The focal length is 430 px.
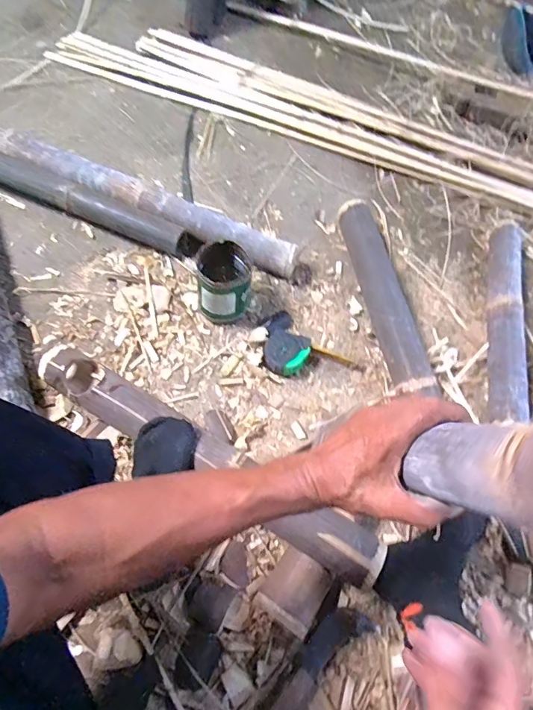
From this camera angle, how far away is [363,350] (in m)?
0.822

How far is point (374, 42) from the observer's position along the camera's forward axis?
1234 mm

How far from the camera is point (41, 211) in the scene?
0.908m

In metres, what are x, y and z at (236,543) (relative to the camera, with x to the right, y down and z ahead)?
(-0.046, 0.289, 0.658)

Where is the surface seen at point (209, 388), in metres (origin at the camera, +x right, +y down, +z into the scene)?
(-0.103, 0.061, 0.773)

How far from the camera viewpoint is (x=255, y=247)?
84.2 centimetres

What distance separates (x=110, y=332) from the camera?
81.3cm

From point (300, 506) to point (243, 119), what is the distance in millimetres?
1019

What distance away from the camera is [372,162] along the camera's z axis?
1.030 m

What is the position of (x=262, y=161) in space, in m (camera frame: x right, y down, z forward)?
(-0.010, -0.462, 1.024)

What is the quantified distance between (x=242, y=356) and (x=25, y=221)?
0.571 m

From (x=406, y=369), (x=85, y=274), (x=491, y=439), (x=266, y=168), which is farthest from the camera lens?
(x=266, y=168)

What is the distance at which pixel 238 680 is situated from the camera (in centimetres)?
58.2

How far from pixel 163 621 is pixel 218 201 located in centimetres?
80.2

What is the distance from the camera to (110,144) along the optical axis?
3.398 ft

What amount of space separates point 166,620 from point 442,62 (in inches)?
58.67

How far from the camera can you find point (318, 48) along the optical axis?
1192 millimetres

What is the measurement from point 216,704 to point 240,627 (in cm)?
9.2

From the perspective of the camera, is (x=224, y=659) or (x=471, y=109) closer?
(x=224, y=659)

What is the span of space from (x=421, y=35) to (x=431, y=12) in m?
0.129

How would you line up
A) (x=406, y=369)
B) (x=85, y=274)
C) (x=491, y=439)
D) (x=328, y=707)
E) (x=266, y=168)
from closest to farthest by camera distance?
1. (x=491, y=439)
2. (x=328, y=707)
3. (x=406, y=369)
4. (x=85, y=274)
5. (x=266, y=168)

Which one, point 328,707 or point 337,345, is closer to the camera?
point 328,707

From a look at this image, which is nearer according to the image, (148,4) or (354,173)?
(354,173)
